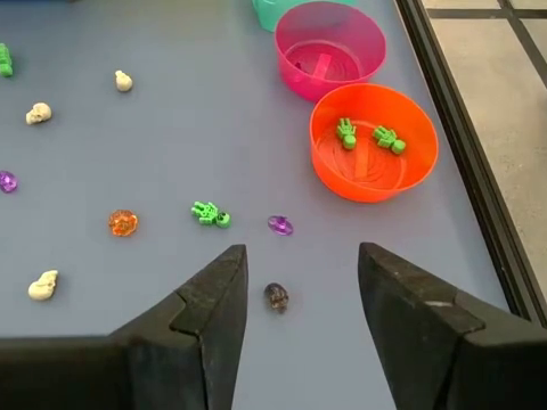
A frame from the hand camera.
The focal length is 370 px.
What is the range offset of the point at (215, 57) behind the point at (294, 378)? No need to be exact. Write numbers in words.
Thirteen centimetres.
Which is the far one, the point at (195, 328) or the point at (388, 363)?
The point at (388, 363).
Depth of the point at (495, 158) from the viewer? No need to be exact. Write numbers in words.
One hundred forty-three centimetres.
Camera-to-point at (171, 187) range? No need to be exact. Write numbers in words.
Thirty-four centimetres.
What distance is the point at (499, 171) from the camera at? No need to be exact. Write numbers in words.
One hundred forty centimetres.
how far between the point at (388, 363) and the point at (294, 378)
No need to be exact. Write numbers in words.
Twenty-two centimetres.
